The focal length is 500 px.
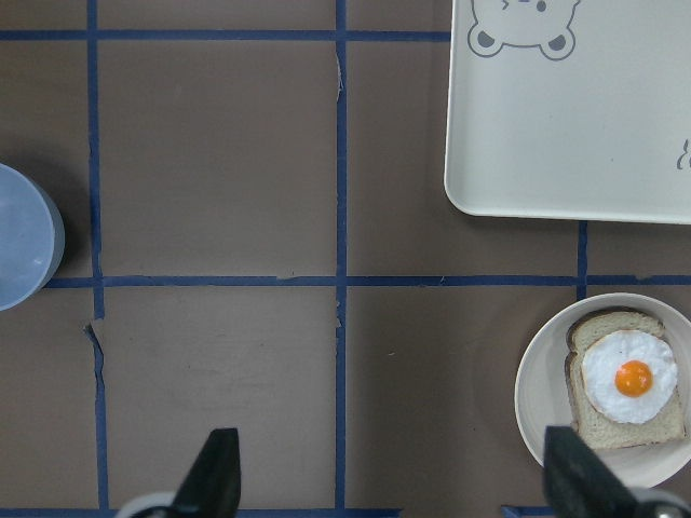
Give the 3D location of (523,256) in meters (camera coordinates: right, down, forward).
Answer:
(0.173, -0.005, 0.497)

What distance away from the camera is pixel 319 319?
1.629ft

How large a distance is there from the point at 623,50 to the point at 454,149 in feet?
0.625

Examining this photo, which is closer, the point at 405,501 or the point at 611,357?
the point at 611,357

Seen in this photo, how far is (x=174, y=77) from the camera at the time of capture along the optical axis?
1.578 feet

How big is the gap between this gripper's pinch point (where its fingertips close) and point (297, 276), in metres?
0.342

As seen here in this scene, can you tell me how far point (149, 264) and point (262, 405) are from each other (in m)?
0.178

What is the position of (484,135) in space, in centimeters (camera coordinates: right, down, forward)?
(13.2, -12.2, 48.7)

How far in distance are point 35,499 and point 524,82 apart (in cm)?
63.9

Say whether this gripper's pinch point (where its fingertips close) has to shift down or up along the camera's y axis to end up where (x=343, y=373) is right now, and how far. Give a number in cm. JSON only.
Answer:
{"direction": "down", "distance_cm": 5.5}

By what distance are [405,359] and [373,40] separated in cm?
31.4

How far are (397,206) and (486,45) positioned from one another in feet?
0.577

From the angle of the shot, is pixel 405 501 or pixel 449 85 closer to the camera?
pixel 449 85

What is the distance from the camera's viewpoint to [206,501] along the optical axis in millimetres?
116

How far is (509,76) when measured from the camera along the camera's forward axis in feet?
1.588

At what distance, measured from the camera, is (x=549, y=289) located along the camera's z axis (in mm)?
499

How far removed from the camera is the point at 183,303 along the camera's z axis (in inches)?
19.42

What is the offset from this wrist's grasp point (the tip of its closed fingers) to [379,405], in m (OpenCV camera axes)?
(0.019, 0.087, 0.342)

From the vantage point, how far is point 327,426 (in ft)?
1.650

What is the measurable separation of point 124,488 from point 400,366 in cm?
30.3

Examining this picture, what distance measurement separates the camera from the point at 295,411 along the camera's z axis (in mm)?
501

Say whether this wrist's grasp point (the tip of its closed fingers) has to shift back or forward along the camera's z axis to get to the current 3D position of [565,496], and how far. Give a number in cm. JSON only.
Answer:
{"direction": "back", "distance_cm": 3.1}

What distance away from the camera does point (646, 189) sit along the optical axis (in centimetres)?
49.2

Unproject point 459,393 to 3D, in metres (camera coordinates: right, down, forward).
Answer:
(0.111, 0.133, 0.503)
